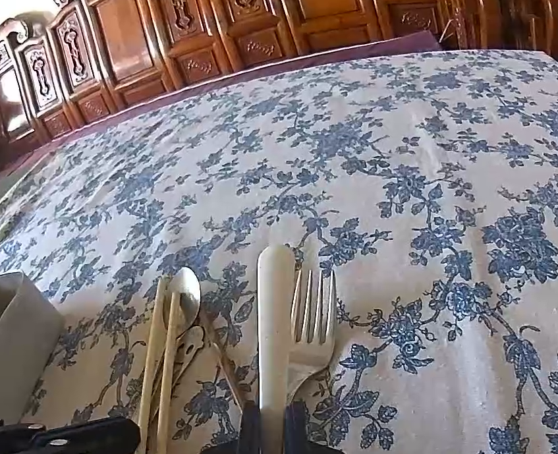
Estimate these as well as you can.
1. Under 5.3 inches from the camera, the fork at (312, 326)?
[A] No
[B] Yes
A
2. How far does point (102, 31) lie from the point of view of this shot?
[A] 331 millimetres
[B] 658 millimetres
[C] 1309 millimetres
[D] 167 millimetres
C
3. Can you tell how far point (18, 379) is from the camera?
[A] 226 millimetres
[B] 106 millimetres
A
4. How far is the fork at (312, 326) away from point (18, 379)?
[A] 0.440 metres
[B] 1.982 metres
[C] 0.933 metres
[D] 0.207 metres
D
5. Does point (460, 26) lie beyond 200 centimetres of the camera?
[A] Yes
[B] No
B
